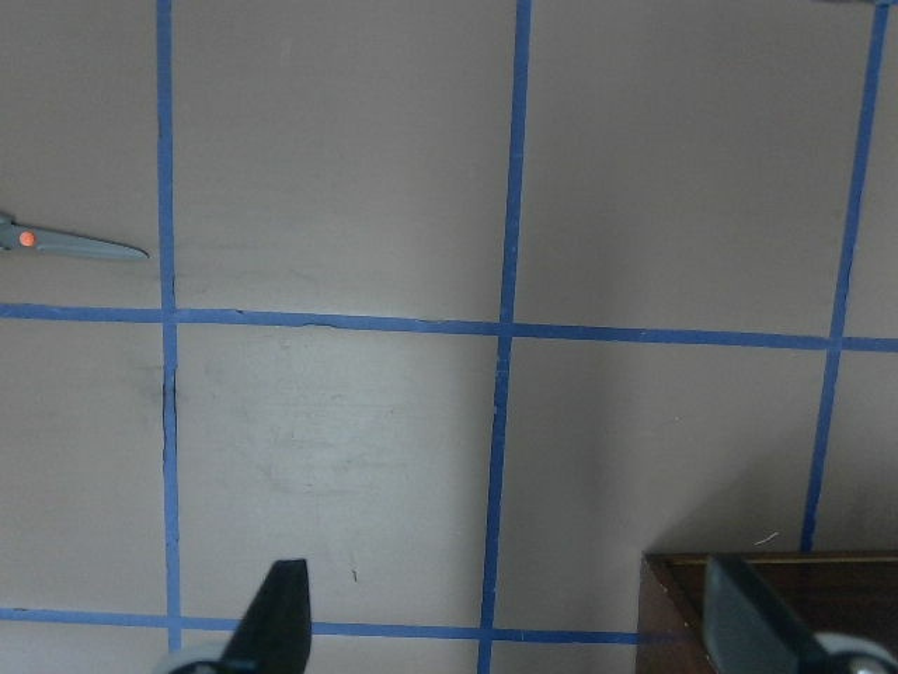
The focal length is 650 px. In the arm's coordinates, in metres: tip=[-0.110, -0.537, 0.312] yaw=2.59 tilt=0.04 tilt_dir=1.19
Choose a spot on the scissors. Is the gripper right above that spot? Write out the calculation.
Scissors: pixel (42, 239)
Where the gripper would land: (467, 356)
Gap right in the image ≈ -0.297 m
Gap up in the image ≈ 0.087 m
Image right, in the arm's axes = (cos(yaw), sin(yaw)) = (cos(2.59), sin(2.59)) = (-0.852, 0.524)
Image up, in the arm's axes = (-sin(yaw), cos(yaw)) = (-0.524, -0.852)
Move = gap right × image right + gap up × image up = -0.297 × (-0.852, 0.524) + 0.087 × (-0.524, -0.852) = (0.207, -0.230) m
Target = tip + move = (-0.110, -0.537) + (0.207, -0.230) = (0.097, -0.767) m
Distance to move = √(0.207² + (-0.230)²) = 0.309 m
Lined up (within 0.02 m)? 0.309 ≥ 0.02, so no
